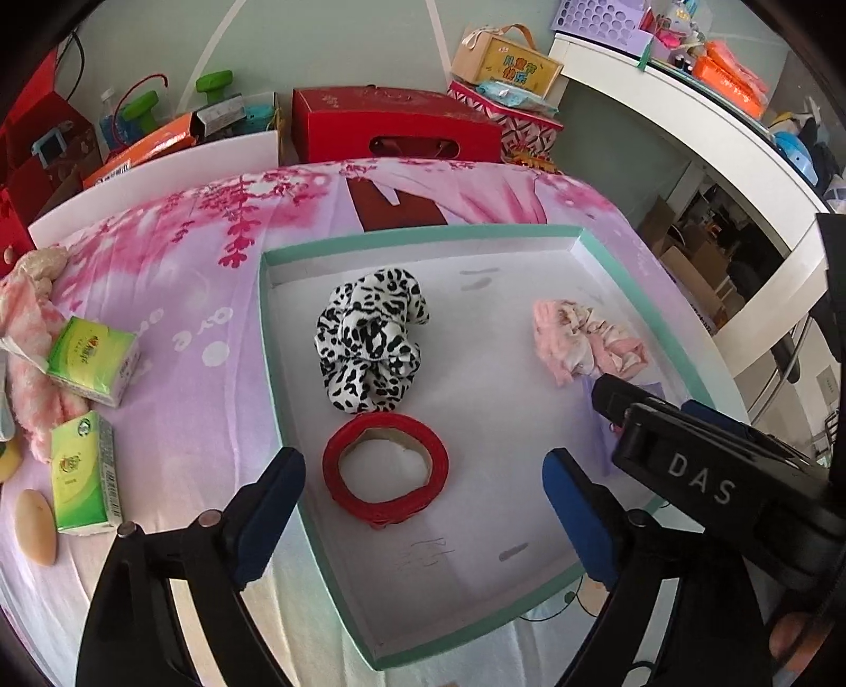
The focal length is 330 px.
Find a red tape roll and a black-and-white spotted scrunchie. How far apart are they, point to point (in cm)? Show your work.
Red tape roll: at (397, 428), depth: about 15.0 cm
Black-and-white spotted scrunchie: at (368, 354), depth: about 14.2 cm
Difference across the image: about 3.6 cm
Depth difference = 15.0 - 14.2 = 0.8 cm
Total distance = sqrt(difference across the image^2 + depth difference^2) = sqrt(3.6^2 + 0.8^2) = 3.7 cm
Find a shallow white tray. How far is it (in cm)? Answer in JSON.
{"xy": [424, 585], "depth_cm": 12.6}
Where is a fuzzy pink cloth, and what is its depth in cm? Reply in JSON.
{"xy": [574, 340], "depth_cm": 18.6}
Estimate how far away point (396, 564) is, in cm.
12.9
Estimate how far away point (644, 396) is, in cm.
11.1
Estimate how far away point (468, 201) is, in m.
0.31
